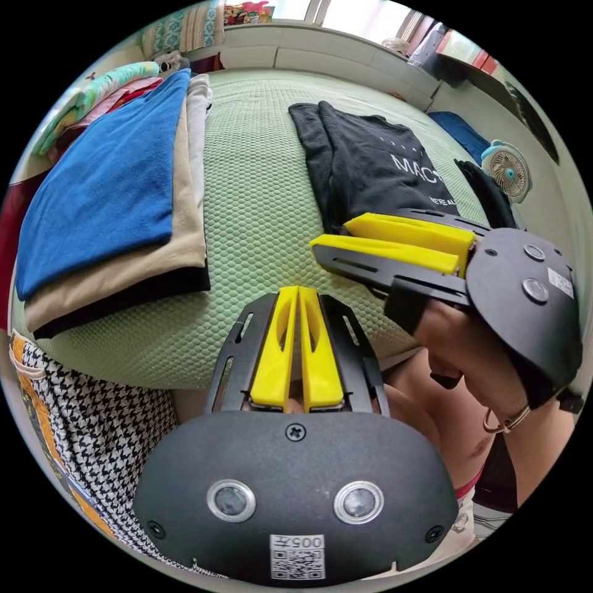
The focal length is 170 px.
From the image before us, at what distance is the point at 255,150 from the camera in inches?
6.61

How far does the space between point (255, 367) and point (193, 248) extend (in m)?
0.10

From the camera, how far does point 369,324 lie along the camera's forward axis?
166mm

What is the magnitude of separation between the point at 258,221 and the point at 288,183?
0.06 meters

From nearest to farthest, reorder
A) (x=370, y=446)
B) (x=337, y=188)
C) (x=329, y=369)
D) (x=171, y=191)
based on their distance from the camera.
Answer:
(x=370, y=446), (x=329, y=369), (x=171, y=191), (x=337, y=188)

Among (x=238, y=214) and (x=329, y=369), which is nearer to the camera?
(x=329, y=369)

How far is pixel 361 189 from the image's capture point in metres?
0.18

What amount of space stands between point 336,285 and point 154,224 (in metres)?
0.16

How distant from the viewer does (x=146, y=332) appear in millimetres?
124

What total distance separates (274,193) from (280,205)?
18 mm

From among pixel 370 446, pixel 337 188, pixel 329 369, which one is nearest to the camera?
pixel 370 446

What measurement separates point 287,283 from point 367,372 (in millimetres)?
105

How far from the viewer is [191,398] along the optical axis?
0.48 m

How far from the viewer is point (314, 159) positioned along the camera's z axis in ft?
0.59

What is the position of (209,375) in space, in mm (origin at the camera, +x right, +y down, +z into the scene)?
(-89, 74, 147)

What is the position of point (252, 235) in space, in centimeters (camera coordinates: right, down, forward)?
(-4.5, -6.2, 15.5)

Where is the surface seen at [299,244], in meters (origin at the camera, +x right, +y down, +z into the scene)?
(0.001, -0.054, 0.161)

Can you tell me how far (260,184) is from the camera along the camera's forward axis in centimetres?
16.4

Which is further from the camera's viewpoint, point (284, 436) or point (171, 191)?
point (171, 191)

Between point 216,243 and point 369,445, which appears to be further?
point 216,243

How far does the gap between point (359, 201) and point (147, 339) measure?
0.27 m

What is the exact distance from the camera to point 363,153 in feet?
0.67

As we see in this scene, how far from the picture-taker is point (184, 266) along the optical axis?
107 mm
